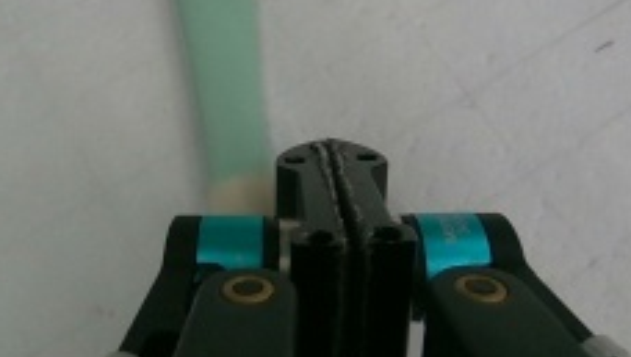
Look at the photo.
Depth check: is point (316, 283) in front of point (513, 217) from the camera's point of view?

yes

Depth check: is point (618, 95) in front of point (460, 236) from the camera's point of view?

no

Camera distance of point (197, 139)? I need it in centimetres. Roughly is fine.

11 cm

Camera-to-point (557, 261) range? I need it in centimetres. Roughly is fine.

11 cm

